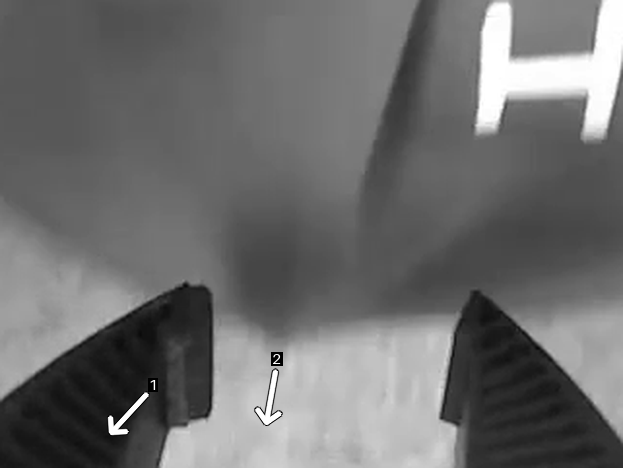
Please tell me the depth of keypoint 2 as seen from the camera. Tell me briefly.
About 0.202 metres.

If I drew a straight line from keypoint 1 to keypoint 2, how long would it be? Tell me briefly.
It comes to 0.103 metres.

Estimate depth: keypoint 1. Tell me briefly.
Somewhere near 0.102 metres.

